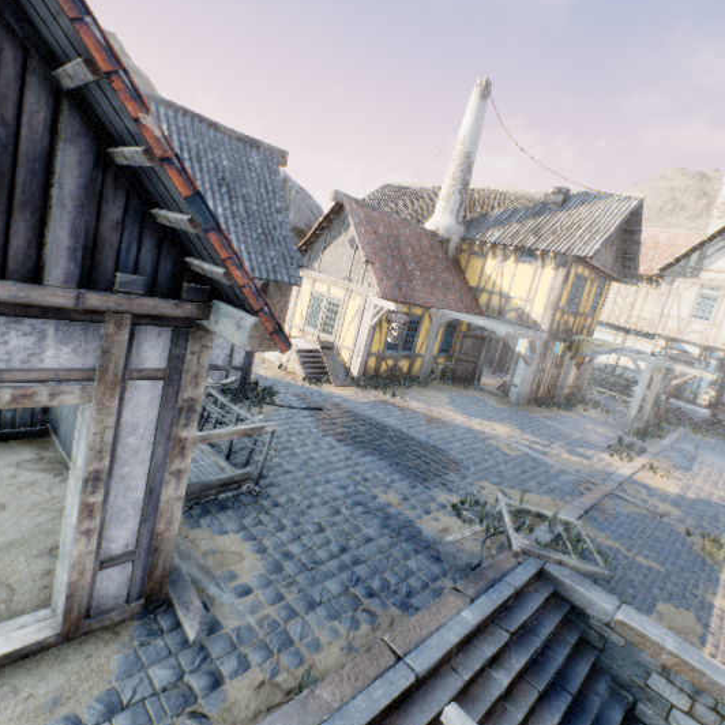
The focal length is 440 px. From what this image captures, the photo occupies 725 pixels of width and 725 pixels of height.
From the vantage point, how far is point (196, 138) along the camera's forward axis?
9319mm

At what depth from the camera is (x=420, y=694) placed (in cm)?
443

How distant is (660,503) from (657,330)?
51.9ft

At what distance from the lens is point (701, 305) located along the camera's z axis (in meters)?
21.5

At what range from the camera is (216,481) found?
6.20m

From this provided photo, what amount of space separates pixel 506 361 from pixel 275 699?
21.4 m

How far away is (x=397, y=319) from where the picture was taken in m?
14.0

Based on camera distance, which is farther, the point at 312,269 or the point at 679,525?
the point at 312,269

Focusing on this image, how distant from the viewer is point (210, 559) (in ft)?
17.2

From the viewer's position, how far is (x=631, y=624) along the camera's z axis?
19.8ft

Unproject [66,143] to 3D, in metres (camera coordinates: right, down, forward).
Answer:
(-1.77, -1.31, 2.55)

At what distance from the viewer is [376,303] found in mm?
13366

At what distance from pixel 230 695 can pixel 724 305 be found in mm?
25771

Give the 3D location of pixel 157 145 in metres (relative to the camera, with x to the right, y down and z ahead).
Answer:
(-1.12, -1.19, 2.32)

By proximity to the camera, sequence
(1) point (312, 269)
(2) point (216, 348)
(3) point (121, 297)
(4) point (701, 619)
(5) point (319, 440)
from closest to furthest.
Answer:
(3) point (121, 297) < (4) point (701, 619) < (5) point (319, 440) < (2) point (216, 348) < (1) point (312, 269)

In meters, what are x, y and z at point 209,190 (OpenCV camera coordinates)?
(-3.23, -3.66, 9.04)

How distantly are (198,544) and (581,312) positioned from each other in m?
17.7

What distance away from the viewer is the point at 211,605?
4629 millimetres

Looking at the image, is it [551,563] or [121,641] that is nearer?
[121,641]

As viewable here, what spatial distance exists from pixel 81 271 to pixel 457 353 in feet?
52.1

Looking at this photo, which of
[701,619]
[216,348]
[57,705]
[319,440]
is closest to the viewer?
[57,705]

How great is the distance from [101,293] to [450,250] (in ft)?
54.8
